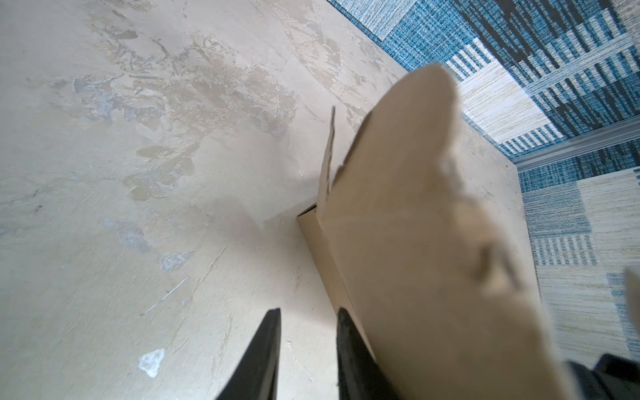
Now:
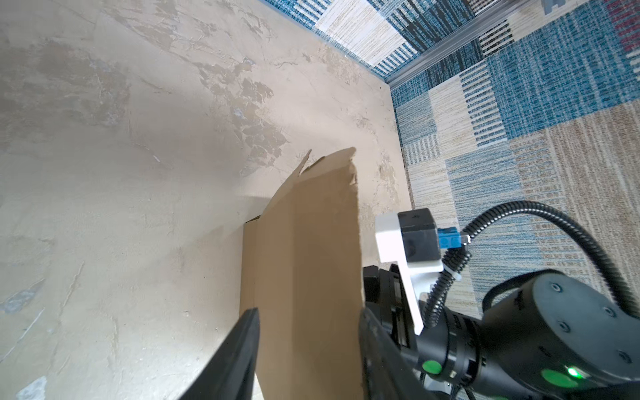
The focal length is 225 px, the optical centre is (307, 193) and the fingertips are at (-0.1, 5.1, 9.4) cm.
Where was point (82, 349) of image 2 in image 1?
[198, 336]
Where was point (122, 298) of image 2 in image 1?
[242, 297]
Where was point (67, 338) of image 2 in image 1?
[191, 318]
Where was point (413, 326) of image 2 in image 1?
out of view
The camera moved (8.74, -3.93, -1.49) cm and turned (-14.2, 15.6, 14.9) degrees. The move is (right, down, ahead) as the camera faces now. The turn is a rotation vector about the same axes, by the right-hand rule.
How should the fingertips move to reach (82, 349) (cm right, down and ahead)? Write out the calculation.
Match in image 1: (198, 336)
Lens distortion: small
Corrected for the turn = (198, 336) rotated by (14.2, -15.6, -14.9) degrees = (170, 312)
Shift in x = 170 - 82 = 88 px
Pixels from centre = 170 - 307 = -137 px
Depth = (focal length * move right - pixels from centre * move ahead) / shift = (225 * 8.74 - (-137) * (-1.49)) / 88 = (1966.5 - 204.13) / 88 = 1762.37 / 88 = 20.0 cm
Right of the camera: about -20.1 cm
Down from the camera: about 13.1 cm
Offset = (right, down, depth) - fingertips = (-20.1, 13.1, 20.0) - (-0.1, 5.1, 9.4) = (-20.0, 8.0, 10.6) cm
Would the fingertips close on that exact spot? no
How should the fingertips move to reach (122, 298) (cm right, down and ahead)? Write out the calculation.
Match in image 1: (242, 297)
Lens distortion: small
Corrected for the turn = (242, 297) rotated by (14.2, -15.6, -14.9) degrees = (202, 263)
Shift in x = 202 - 122 = 80 px
Pixels from centre = 202 - 307 = -105 px
Depth = (focal length * move right - pixels from centre * move ahead) / shift = (225 * 8.74 - (-105) * (-1.49)) / 80 = (1966.5 - 156.45) / 80 = 1810.05 / 80 = 22.6 cm
Right of the camera: about -18.6 cm
Down from the camera: about 9.9 cm
Offset = (right, down, depth) - fingertips = (-18.6, 9.9, 22.6) - (-0.1, 5.1, 9.4) = (-18.5, 4.8, 13.2) cm
Would the fingertips close on that exact spot? no
